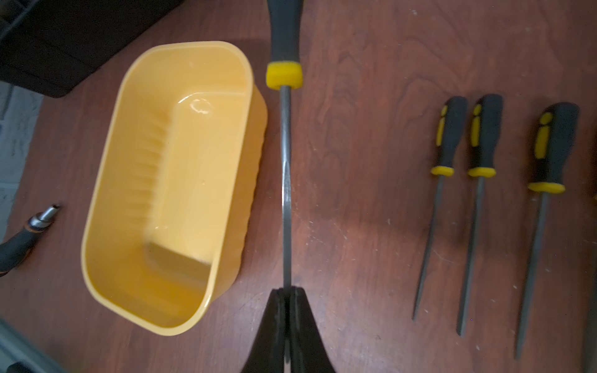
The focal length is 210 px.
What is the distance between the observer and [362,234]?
0.648 ft

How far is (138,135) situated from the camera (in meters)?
0.24

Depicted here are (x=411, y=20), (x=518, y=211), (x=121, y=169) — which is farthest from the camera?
(x=121, y=169)

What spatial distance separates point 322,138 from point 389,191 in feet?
0.27

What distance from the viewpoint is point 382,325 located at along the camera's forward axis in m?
0.18

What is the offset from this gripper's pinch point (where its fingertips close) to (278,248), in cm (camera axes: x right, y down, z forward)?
(-1.2, 1.3, 12.4)

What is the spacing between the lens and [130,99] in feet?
0.76

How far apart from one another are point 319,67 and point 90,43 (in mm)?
338

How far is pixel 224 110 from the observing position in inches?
10.25

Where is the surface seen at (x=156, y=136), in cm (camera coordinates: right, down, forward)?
(-16.5, -5.5, 26.2)

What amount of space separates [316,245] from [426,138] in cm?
14.0

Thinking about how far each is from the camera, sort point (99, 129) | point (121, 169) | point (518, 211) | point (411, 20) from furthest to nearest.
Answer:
point (99, 129) > point (121, 169) > point (411, 20) > point (518, 211)

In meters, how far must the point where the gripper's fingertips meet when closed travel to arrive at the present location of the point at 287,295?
0.006

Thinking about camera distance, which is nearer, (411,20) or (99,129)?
(411,20)

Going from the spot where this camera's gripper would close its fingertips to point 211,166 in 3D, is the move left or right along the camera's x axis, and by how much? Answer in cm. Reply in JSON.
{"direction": "left", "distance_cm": 9.4}

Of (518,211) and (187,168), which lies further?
(187,168)

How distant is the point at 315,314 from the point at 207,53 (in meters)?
0.26

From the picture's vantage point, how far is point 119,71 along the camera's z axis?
13.29 inches

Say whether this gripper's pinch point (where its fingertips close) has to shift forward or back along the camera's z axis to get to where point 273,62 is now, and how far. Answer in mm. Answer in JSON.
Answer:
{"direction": "back", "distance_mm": 20}

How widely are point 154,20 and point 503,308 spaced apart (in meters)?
0.51

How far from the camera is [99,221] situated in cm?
21.8

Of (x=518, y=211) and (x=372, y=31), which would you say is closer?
(x=518, y=211)

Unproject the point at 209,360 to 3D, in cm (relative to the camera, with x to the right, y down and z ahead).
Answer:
(-8.6, 18.0, 22.8)

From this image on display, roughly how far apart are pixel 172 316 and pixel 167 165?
0.17 meters

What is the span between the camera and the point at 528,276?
0.16 m

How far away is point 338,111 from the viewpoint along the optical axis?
22.1 cm

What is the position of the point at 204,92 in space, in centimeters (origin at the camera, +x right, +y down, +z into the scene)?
(-10.8, -10.9, 27.0)
